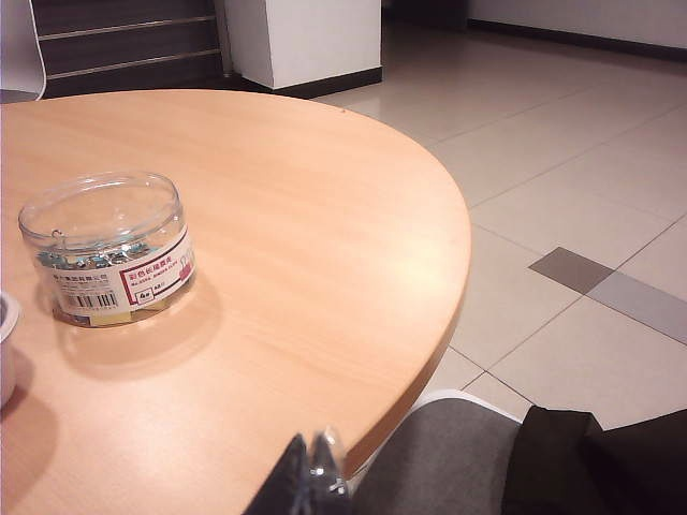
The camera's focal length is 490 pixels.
Assess if pixel (x=503, y=164) is at a larger distance from the camera than pixel (x=613, y=48).

no

Which is farther from the spot the photo was taken from, pixel (x=310, y=405) or pixel (x=336, y=50)?

pixel (x=336, y=50)

What is the distance between the camera and pixel (x=113, y=451)?

0.25 meters

Depth reading at pixel (x=111, y=446)?

0.25 meters

What distance is pixel (x=604, y=174) from the camera at?

2.36 meters

